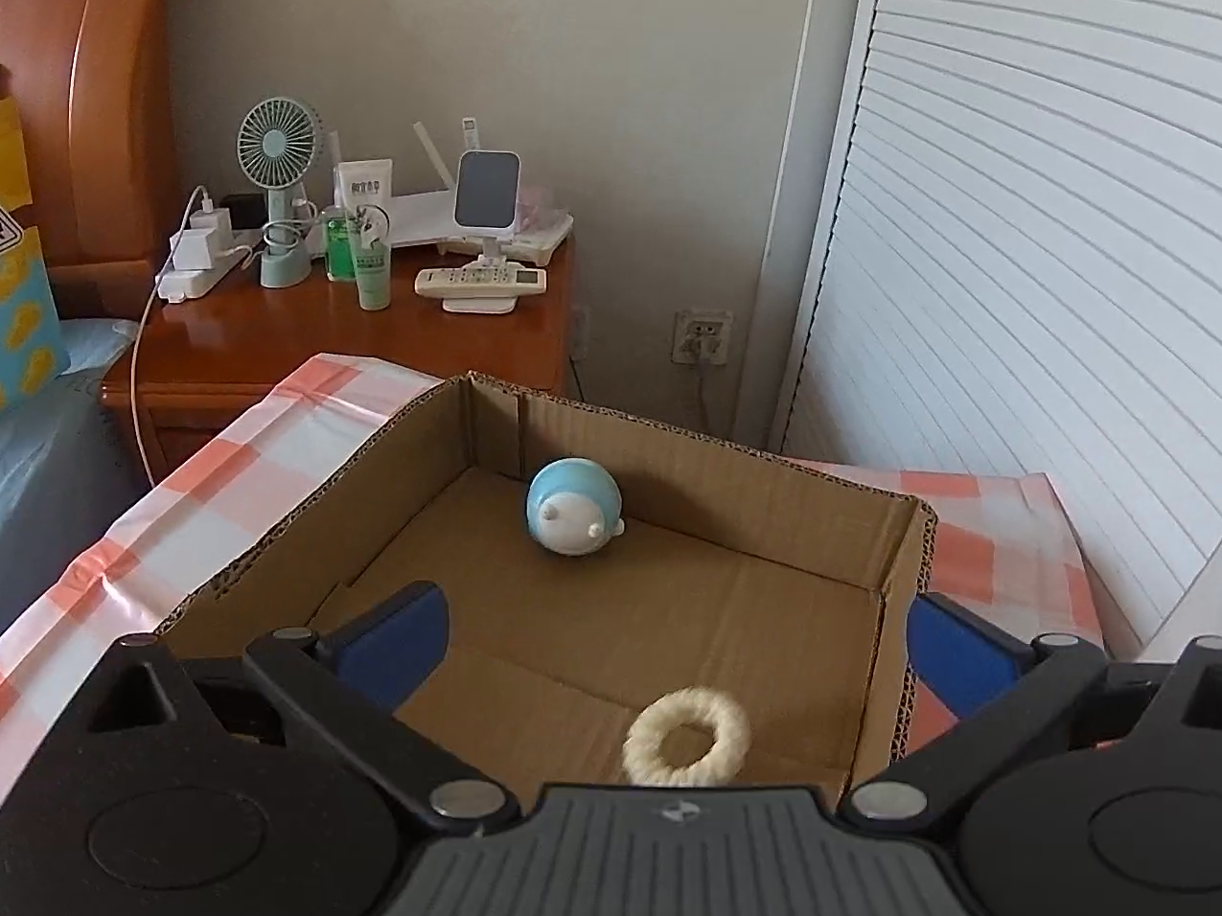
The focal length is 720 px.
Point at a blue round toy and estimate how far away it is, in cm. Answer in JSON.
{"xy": [573, 498], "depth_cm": 33.0}
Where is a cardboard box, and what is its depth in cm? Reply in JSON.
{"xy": [754, 576], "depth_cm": 35.7}
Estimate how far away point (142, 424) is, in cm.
54.5
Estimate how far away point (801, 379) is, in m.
1.018
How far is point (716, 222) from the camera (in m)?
0.957
